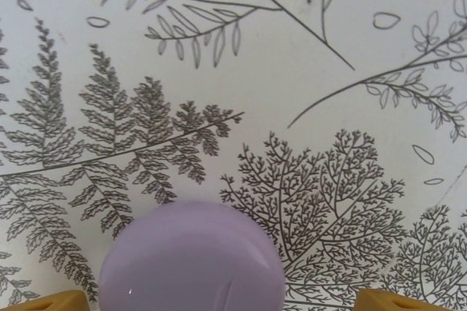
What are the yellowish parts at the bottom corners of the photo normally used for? They appear to be gripper fingers, which are used for grasping and holding things.
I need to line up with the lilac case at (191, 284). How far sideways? 7 millimetres to the left
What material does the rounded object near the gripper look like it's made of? It looks like smooth, slightly shiny plastic.
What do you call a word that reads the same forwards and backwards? A palindrome
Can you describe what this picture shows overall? A smooth, rounded purple object sits at the bottom of the view, on a pale surface printed with dark line drawings of ferns, leaves and branching plants. Parts of two yellowish gripper fingers show at the bottom corners.
